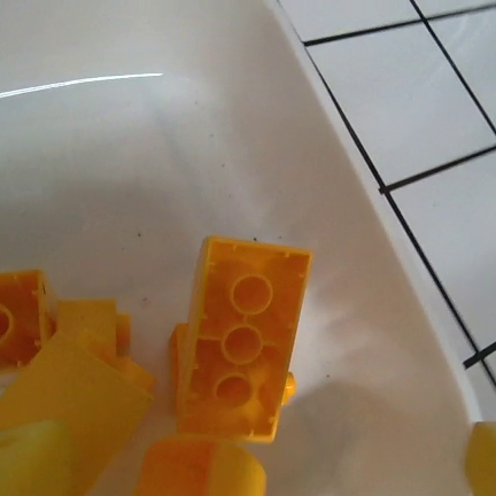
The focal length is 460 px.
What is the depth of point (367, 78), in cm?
26.9
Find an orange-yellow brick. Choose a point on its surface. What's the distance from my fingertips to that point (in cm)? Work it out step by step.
Where the fingertips would meet: at (267, 443), depth ~ 9.4 cm
Orange-yellow brick: at (68, 385), depth ~ 11.5 cm
Forward = object depth - fingertip depth = 11.5 - 9.4 = 2.1 cm
Right of the fingertips ~ -5.1 cm
Down from the fingertips ~ -0.7 cm
Straight-line distance = sqrt(forward**2 + right**2 + down**2) = sqrt(2.1**2 + (-5.1)**2 + (-0.7)**2) = 5.6 cm
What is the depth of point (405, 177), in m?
0.254
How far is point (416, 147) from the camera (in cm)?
26.3
